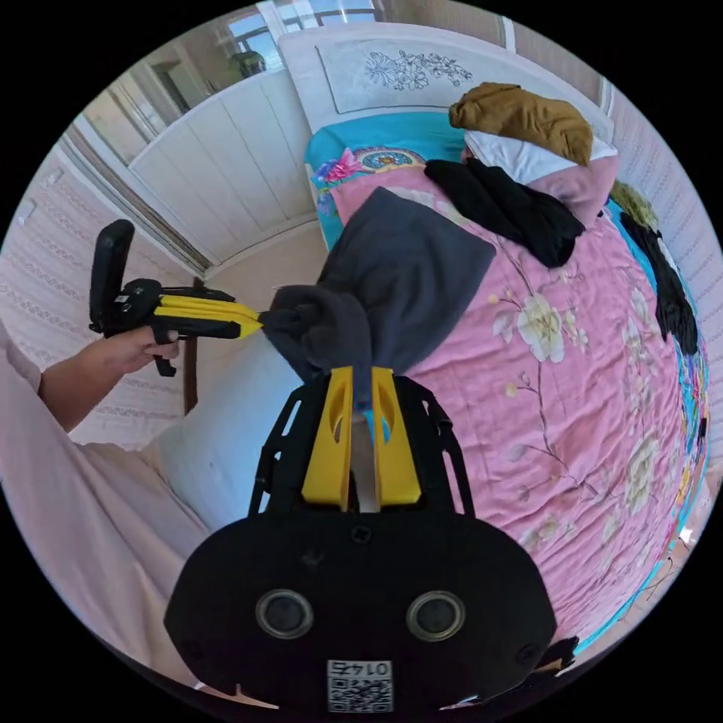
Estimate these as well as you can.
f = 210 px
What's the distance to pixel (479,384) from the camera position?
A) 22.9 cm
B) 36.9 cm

A

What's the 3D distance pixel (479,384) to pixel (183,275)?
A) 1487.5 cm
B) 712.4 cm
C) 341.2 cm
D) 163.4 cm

D

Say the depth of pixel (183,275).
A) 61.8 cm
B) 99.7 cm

B

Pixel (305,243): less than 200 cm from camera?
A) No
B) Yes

B

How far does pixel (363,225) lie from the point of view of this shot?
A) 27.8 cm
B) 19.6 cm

A

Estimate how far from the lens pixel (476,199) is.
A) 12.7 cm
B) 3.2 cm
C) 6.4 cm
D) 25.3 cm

D

